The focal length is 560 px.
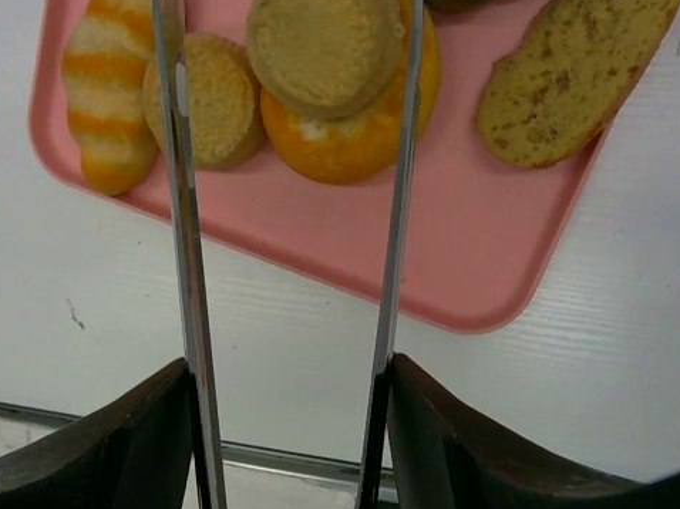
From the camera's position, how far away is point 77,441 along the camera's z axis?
84mm

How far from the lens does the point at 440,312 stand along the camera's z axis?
312mm

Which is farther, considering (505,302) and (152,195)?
(152,195)

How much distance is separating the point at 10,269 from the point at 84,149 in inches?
4.87

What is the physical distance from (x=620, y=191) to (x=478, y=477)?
25.4cm

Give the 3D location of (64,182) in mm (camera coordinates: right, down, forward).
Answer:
(-165, -43, 331)

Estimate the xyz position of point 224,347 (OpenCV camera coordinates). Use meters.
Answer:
(-0.072, 0.058, 0.344)

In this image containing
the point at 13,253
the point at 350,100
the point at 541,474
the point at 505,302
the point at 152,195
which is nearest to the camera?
the point at 541,474

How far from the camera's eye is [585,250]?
293 mm

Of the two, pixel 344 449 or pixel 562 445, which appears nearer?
pixel 562 445

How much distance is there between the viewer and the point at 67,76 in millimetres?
294

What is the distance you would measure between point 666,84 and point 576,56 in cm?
5.4

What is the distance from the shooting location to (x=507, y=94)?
0.267 m

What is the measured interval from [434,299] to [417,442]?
212 mm

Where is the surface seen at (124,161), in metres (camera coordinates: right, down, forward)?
(-0.116, -0.050, 0.301)

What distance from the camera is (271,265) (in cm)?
32.9

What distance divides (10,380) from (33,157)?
161 mm

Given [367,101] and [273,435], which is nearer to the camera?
[367,101]

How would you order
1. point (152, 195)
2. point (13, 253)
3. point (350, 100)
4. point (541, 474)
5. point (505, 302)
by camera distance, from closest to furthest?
point (541, 474) < point (350, 100) < point (505, 302) < point (152, 195) < point (13, 253)

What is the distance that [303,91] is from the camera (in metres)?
0.236

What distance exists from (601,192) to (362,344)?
149 millimetres

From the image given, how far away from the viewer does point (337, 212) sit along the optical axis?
12.32 inches

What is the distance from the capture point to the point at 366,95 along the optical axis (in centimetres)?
24.3
